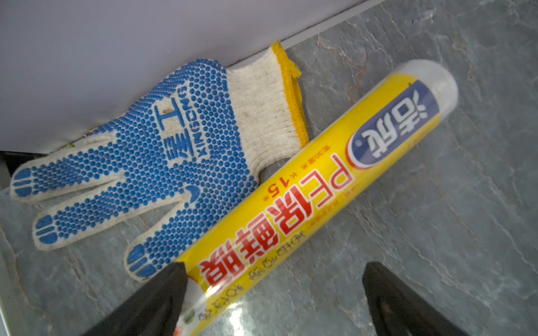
Tell me whether the stray yellow plastic wrap roll at (305, 186) is left or right of the end effector. -> right
For the fingers to point straight at the blue-dotted glove at (163, 150), how much horizontal and vertical travel is needed, in m? No need to be exact. -> 0.08 m to the left, 0.04 m up
Along the approach axis only, how far from the fingertips to the blue-dotted glove at (163, 150), in m? No need to be exact. -> around 0.06 m
Would a 0.06 m advance of the TCP along its approach vector fall short of the stray yellow plastic wrap roll at (305, 186)? True or false? -> false
